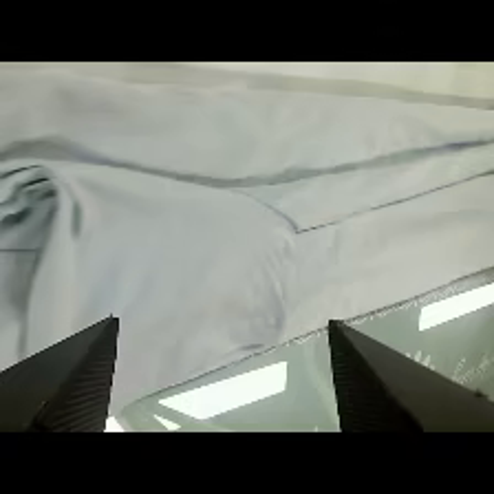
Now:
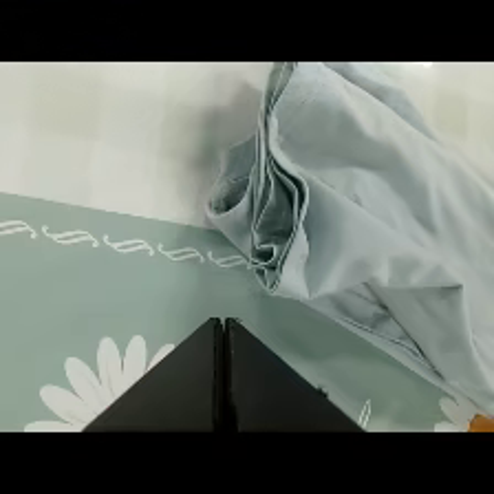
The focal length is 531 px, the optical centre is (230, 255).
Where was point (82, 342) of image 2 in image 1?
out of view
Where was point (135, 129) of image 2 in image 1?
[99, 291]
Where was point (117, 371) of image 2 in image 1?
out of view
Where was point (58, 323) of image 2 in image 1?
out of view
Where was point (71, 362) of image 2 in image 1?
out of view
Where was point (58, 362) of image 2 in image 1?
out of view
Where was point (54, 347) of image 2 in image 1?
out of view
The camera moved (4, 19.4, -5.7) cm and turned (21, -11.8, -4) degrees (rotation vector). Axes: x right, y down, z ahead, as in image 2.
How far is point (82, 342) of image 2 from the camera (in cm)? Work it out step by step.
Same point in image 1: out of view, so can't triangulate
Depth by eye ≈ 30.1 cm
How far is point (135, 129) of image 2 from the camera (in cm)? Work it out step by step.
Same point in image 1: (99, 291)
Lens distortion: small
With the camera's turn undone = (99, 291) rotated by (-21, 11.8, 4) degrees = (196, 491)
Disparity in y = 491 − 129 = 362 px
Pixels from centre = 491 − 255 = 236 px
Depth = (focal length × move down − pixels from centre × move ahead) / disparity = (531 × 19.4 − 236 × (-5.7)) / 362 = (10301.4 − (-1345.2)) / 362 = 11646.6 / 362 = 32.2 cm
